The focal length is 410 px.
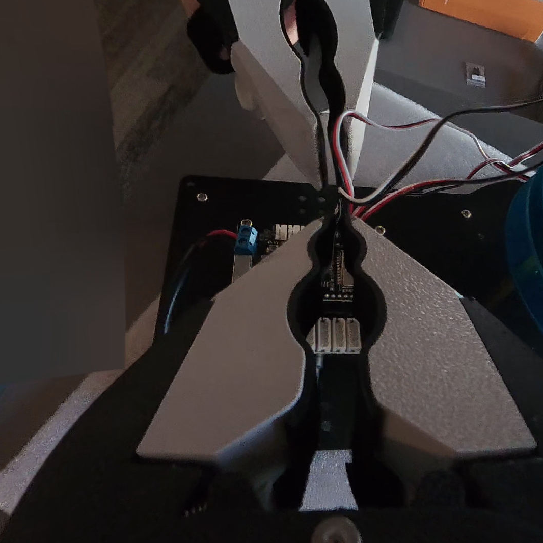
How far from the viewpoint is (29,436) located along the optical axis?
179 mm

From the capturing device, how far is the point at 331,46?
0.17m

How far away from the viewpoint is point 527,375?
70mm

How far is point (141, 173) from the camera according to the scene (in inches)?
9.12

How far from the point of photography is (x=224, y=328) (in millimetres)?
92

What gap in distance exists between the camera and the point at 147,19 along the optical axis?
1839 mm

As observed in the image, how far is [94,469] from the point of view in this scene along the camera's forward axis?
0.07m

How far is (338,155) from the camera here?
0.16 meters

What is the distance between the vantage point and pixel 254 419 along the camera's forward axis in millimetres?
71
